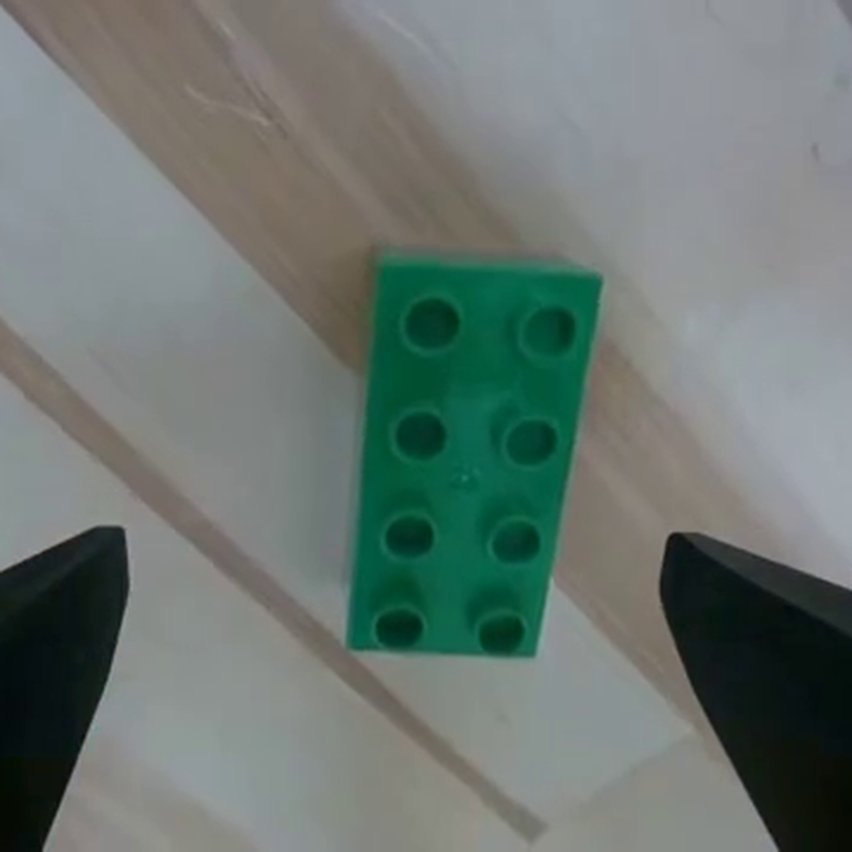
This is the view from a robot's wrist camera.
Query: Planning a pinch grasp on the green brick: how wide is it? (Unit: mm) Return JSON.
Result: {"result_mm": 31}
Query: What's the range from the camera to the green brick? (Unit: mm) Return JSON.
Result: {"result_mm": 113}
